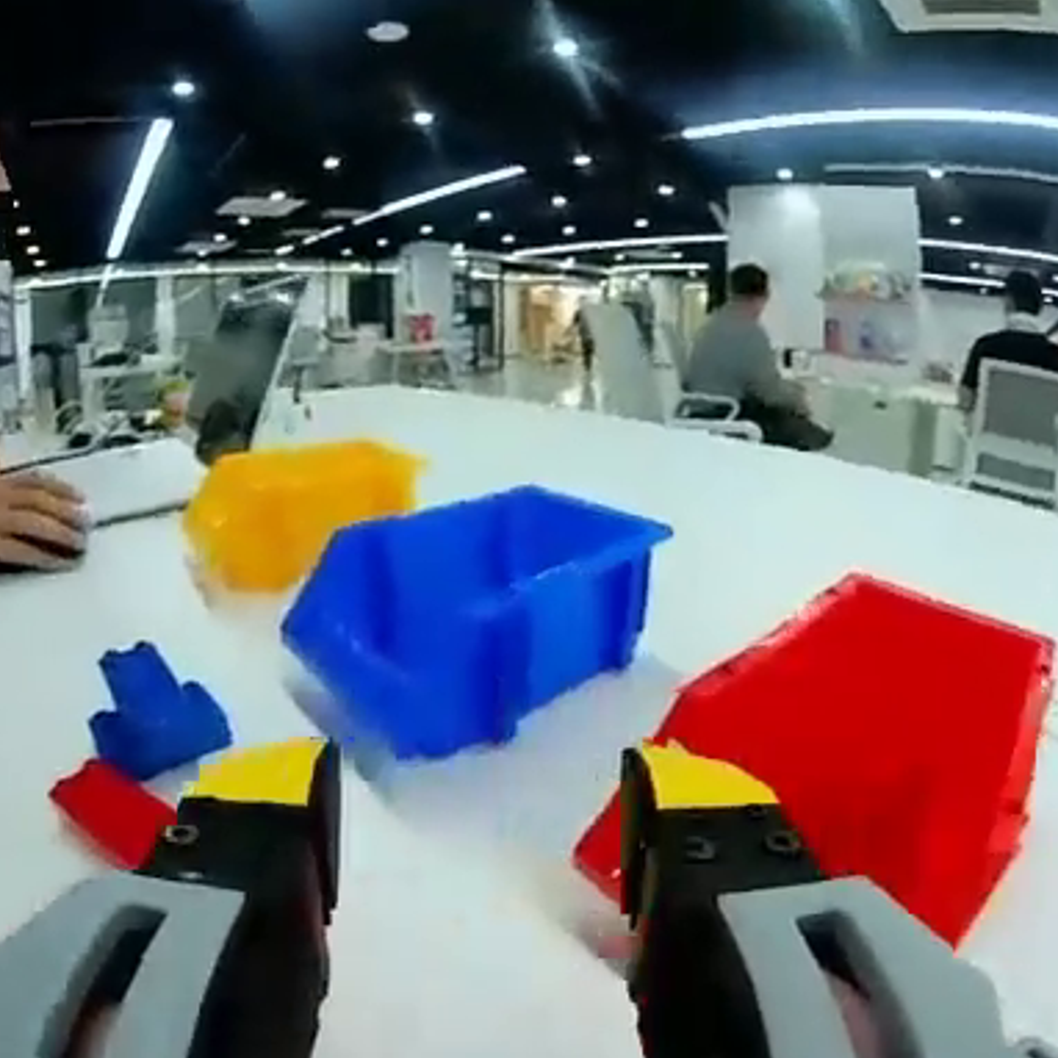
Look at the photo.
The blue bin @ 461,666 measures 170 mm across.
When the red block @ 117,815 and the yellow bin @ 264,513 are compared by distance to the camera, the closer is the red block.
